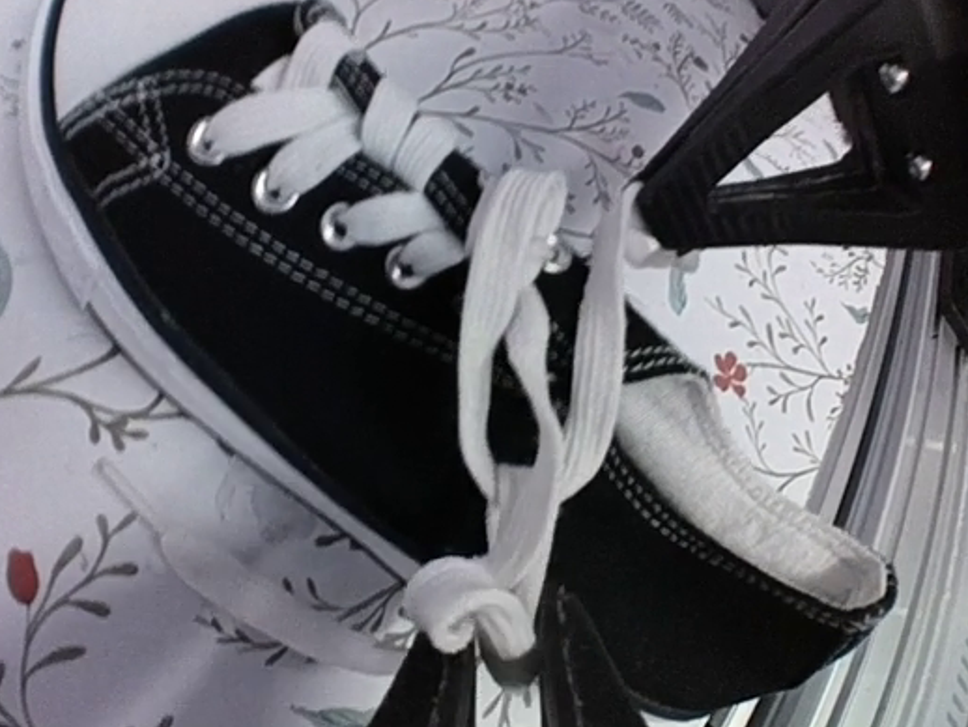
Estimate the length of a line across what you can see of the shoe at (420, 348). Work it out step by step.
Actual size ≈ 7.8 cm
Edge pixels: (290, 487), (564, 196)
Size in pixels = √((564 − 290)² + (487 − 196)²) = 400 px
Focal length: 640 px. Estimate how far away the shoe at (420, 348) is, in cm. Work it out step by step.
Distance from the camera = focal length × actual size / size in pixels = 640 × 7.8 / 400 = 12.5 cm
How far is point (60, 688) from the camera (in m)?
0.09
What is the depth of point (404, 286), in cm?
12.9
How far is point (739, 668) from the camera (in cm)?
11.8
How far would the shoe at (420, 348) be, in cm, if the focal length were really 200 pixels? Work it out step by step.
Distance from the camera = focal length × actual size / size in pixels = 200 × 7.8 / 400 = 3.9 cm
